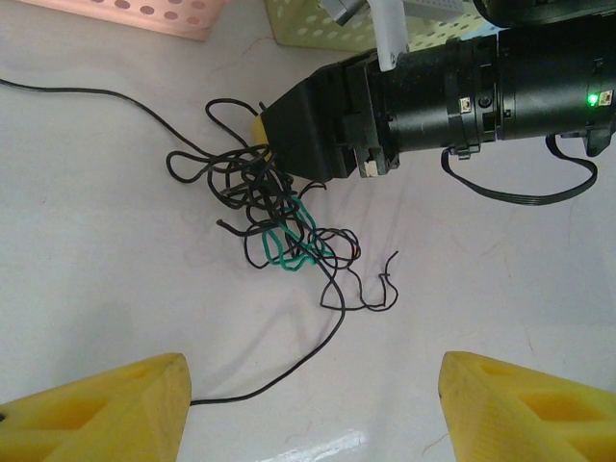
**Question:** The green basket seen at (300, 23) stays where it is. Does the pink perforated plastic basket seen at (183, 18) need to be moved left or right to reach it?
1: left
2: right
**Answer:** 2

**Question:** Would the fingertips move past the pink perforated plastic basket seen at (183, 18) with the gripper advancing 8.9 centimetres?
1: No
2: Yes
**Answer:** 1

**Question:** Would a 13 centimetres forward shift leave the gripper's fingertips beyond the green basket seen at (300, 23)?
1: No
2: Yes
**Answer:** 1

